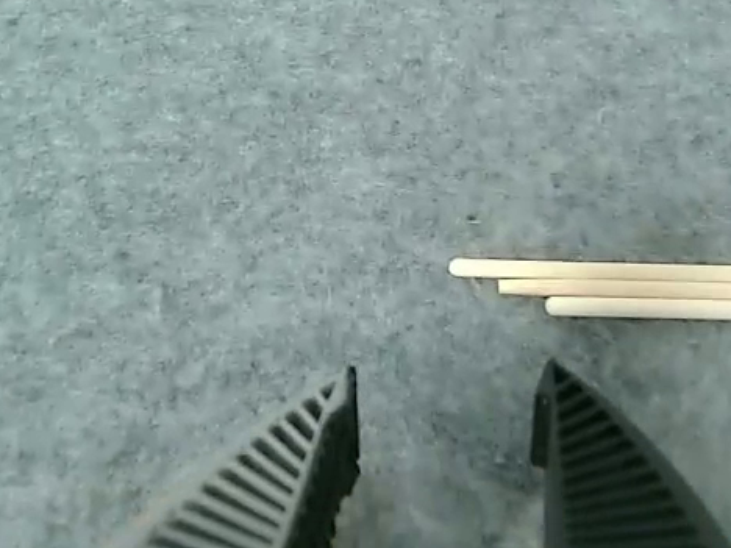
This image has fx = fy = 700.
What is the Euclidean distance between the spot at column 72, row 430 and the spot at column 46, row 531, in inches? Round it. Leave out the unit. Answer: 1
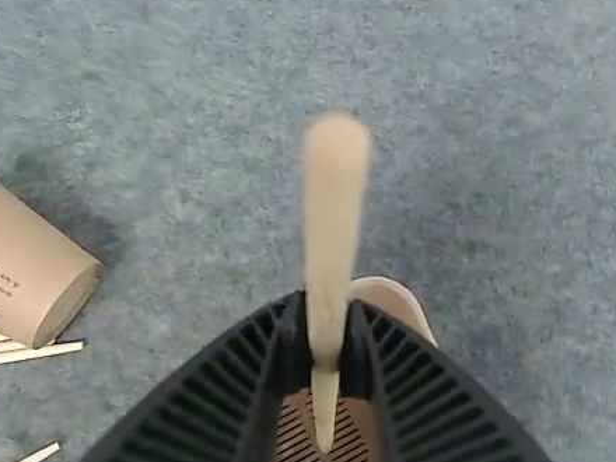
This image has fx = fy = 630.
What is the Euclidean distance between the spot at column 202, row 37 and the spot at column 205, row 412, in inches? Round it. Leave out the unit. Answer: 15
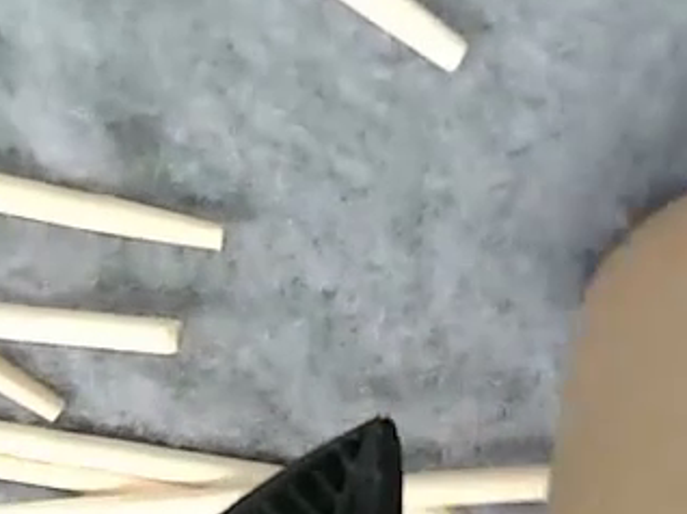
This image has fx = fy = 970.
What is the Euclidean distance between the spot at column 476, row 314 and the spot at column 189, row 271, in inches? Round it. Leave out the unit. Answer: 2
